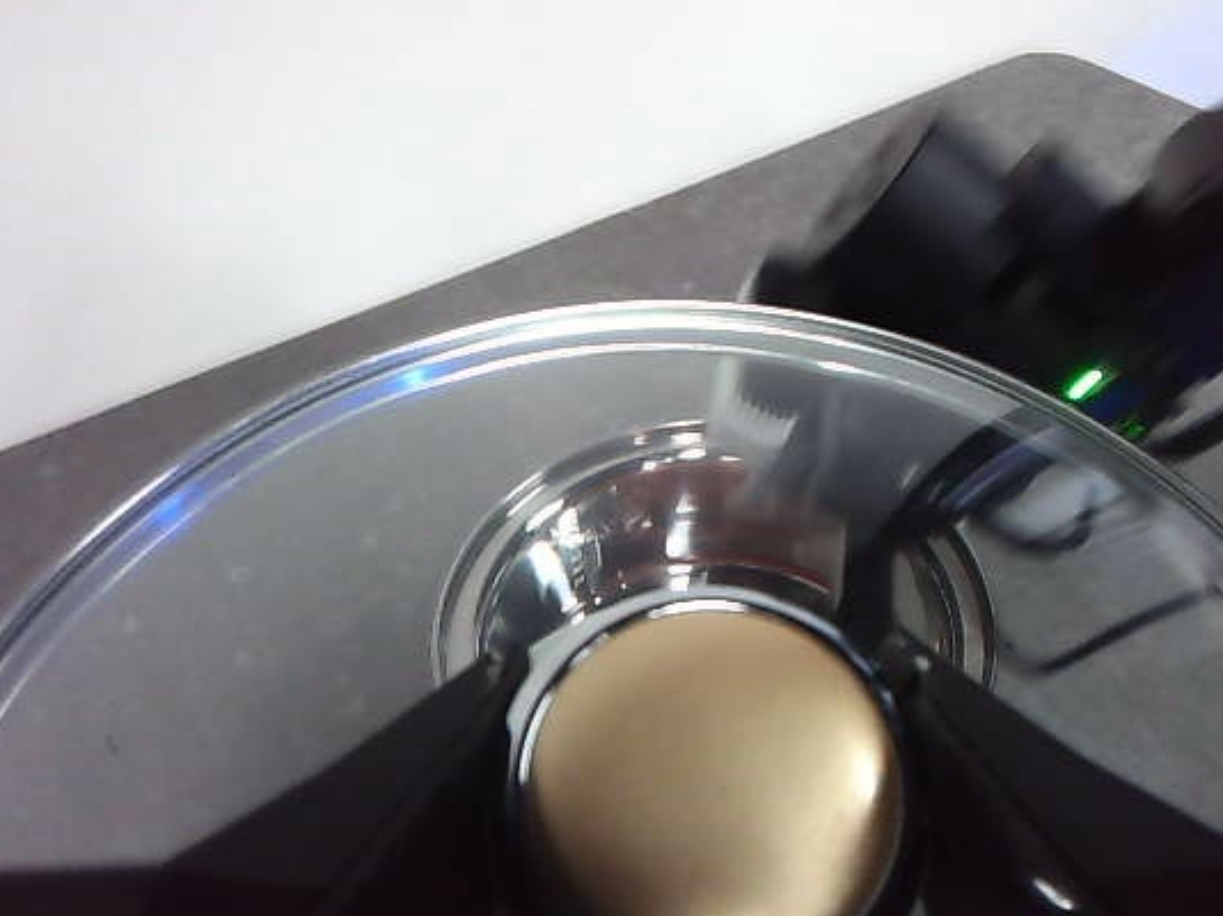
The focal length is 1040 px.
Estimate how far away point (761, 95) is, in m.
0.96
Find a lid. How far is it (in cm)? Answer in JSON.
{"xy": [310, 571], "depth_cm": 17.8}
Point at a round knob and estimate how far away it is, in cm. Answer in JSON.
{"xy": [717, 793], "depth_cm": 10.0}
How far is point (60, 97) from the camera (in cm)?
62.5
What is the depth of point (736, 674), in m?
0.11
